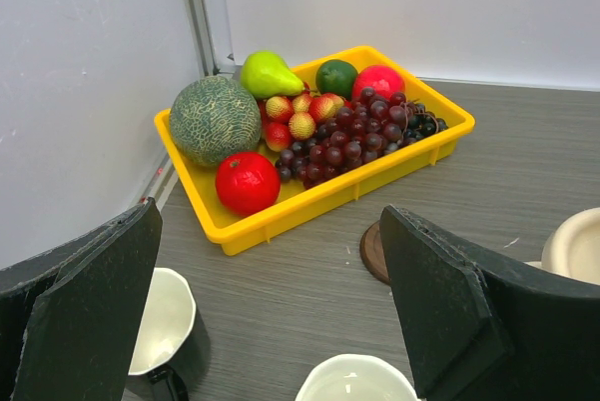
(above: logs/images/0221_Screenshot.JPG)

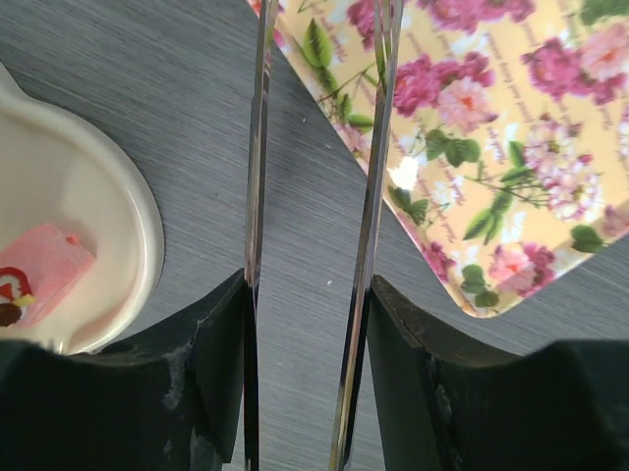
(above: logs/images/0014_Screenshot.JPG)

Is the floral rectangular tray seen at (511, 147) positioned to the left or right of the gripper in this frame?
Right.
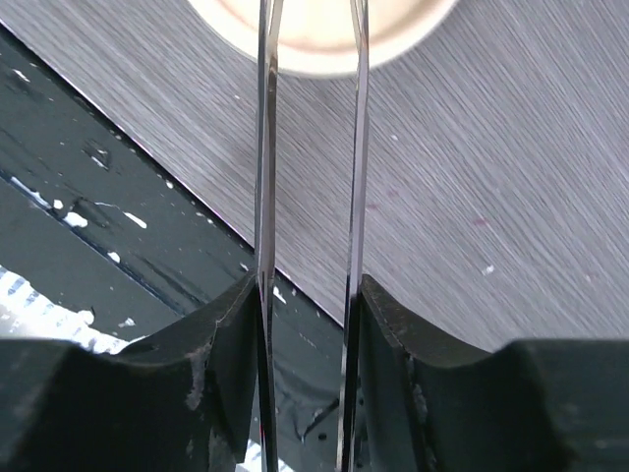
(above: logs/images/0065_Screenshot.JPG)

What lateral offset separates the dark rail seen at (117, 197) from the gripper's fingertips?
Left: 112 mm.
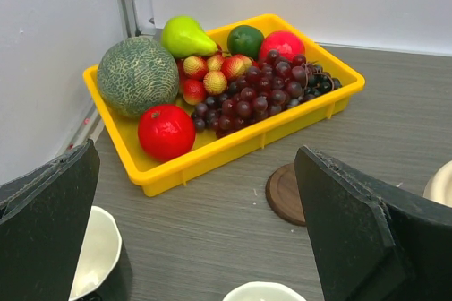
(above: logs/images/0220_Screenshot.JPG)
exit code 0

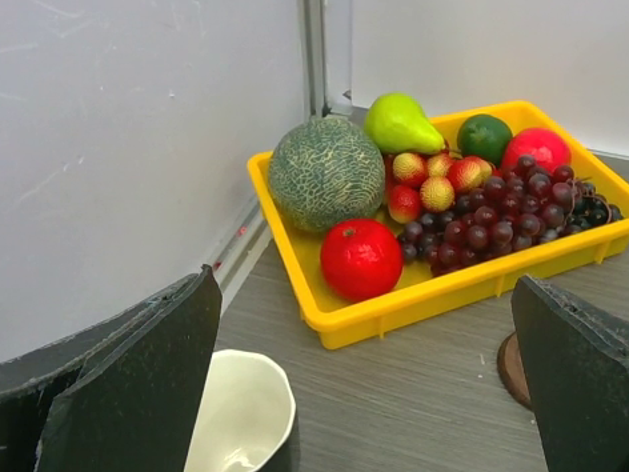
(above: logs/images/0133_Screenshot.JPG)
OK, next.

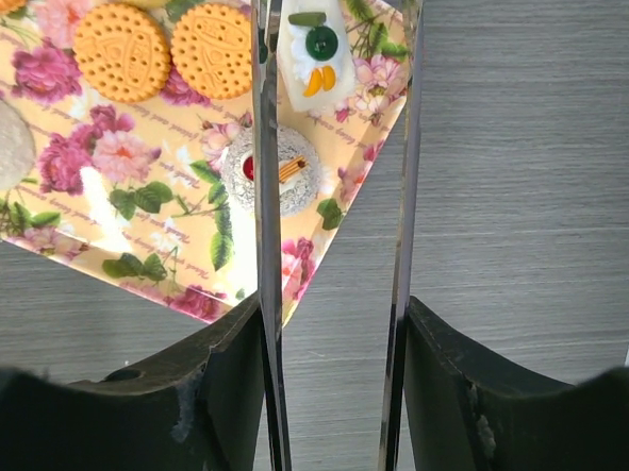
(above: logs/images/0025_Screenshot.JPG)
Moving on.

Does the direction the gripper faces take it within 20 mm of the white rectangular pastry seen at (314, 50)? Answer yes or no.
No.
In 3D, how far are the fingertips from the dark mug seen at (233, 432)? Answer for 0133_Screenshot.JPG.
280 mm.
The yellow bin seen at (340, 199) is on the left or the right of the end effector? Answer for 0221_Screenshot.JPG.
Right.
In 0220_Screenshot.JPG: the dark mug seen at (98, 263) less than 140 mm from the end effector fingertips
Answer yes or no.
No.
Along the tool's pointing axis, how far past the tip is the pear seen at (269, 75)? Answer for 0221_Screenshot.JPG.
345 mm.
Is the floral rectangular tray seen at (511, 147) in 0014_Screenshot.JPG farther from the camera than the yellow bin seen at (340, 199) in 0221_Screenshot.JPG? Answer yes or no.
No.
